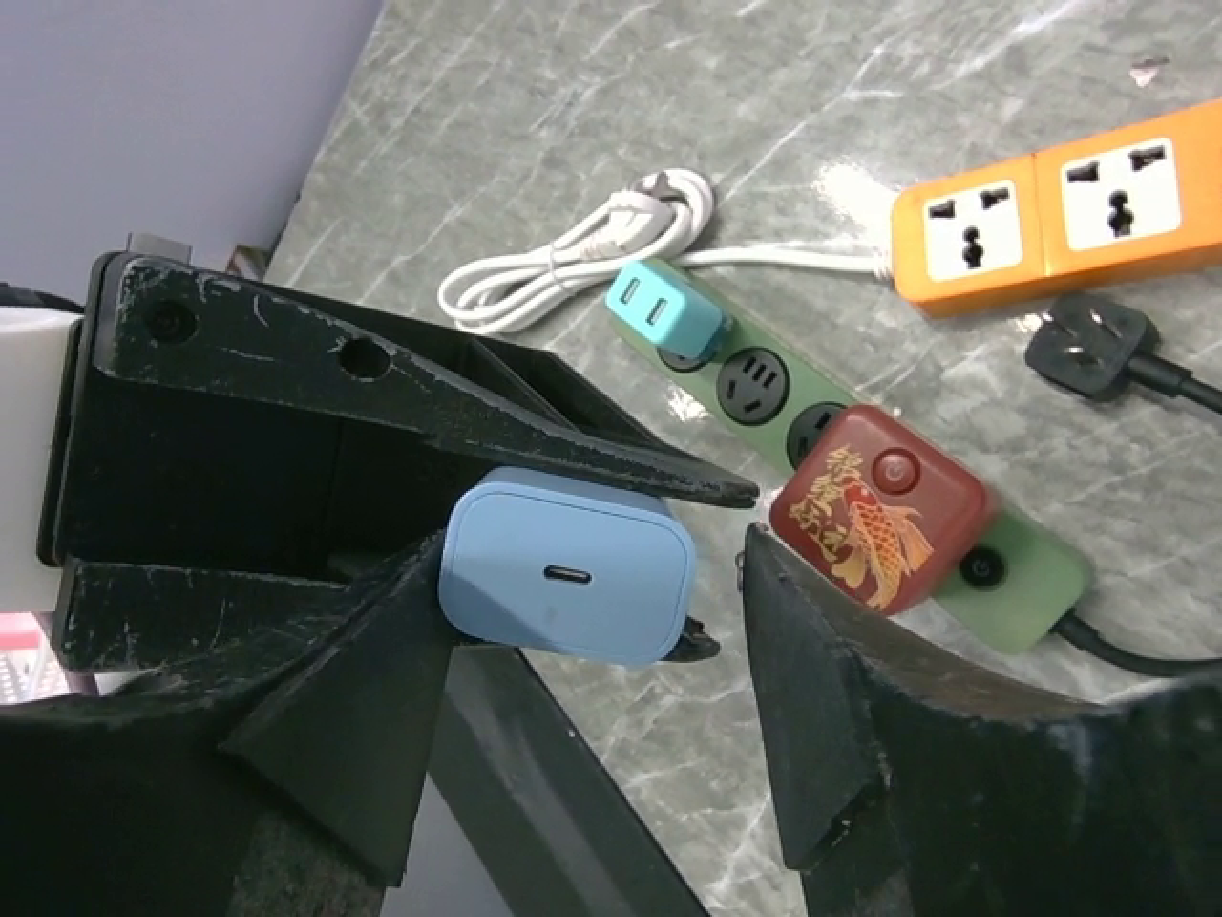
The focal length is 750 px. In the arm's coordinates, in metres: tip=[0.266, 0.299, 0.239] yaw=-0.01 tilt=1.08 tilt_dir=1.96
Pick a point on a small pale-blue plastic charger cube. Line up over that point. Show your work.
Small pale-blue plastic charger cube: pixel (558, 564)
Where the gripper would land: (598, 547)
Offset right in the picture ≈ 0.007 m (as if seen from straight overhead; perspective puts the point's pixel left of the landing spot)
Offset up in the picture ≈ -0.002 m
Picture right, in the arm's axes = (cos(yaw), sin(yaw)) = (cos(-0.01), sin(-0.01)) = (1.000, -0.010)
Picture up, in the arm's axes = (-sin(yaw), cos(yaw)) = (0.010, 1.000)
Move = offset right × picture right + offset up × picture up = 0.007 × (1.000, -0.010) + (-0.002) × (0.010, 1.000) = (0.007, -0.002) m
New position = tip + move = (0.266, 0.299) + (0.007, -0.002) = (0.273, 0.297) m
Distance to move = √(0.007² + (-0.002)²) = 0.007 m
Lined up before moving (within 0.02 m)? 0.007 < 0.02, so yes
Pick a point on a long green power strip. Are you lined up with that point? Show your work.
Long green power strip: pixel (1045, 581)
Where the gripper would land: (598, 547)
Offset right in the picture ≈ 0.051 m
Offset up in the picture ≈ -0.018 m
Picture right, in the arm's axes = (cos(yaw), sin(yaw)) = (cos(-0.01), sin(-0.01)) = (1.000, -0.010)
Picture up, in the arm's axes = (-sin(yaw), cos(yaw)) = (0.010, 1.000)
Move = offset right × picture right + offset up × picture up = 0.051 × (1.000, -0.010) + (-0.018) × (0.010, 1.000) = (0.051, -0.019) m
New position = tip + move = (0.266, 0.299) + (0.051, -0.019) = (0.317, 0.280) m
Distance to move = √(0.051² + (-0.019)²) = 0.054 m
Lined up (within 0.02 m)? 0.054 ≥ 0.02, so no
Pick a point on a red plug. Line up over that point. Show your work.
Red plug: pixel (881, 511)
Where the gripper would land: (598, 547)
Offset right in the picture ≈ 0.013 m
Offset up in the picture ≈ 0.007 m
Picture right, in the arm's axes = (cos(yaw), sin(yaw)) = (cos(-0.01), sin(-0.01)) = (1.000, -0.010)
Picture up, in the arm's axes = (-sin(yaw), cos(yaw)) = (0.010, 1.000)
Move = offset right × picture right + offset up × picture up = 0.013 × (1.000, -0.010) + 0.007 × (0.010, 1.000) = (0.013, 0.007) m
New position = tip + move = (0.266, 0.299) + (0.013, 0.007) = (0.279, 0.306) m
Distance to move = √(0.013² + 0.007²) = 0.015 m
Lined up before moving (within 0.02 m)? 0.015 < 0.02, so yes
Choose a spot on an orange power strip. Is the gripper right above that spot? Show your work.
Orange power strip: pixel (1117, 205)
Where the gripper would land: (598, 547)
Offset right in the picture ≈ 0.080 m
Offset up in the picture ≈ 0.119 m
Picture right, in the arm's axes = (cos(yaw), sin(yaw)) = (cos(-0.01), sin(-0.01)) = (1.000, -0.010)
Picture up, in the arm's axes = (-sin(yaw), cos(yaw)) = (0.010, 1.000)
Move = offset right × picture right + offset up × picture up = 0.080 × (1.000, -0.010) + 0.119 × (0.010, 1.000) = (0.081, 0.118) m
New position = tip + move = (0.266, 0.299) + (0.081, 0.118) = (0.347, 0.417) m
Distance to move = √(0.081² + 0.118²) = 0.143 m
Lined up (within 0.02 m)? 0.143 ≥ 0.02, so no
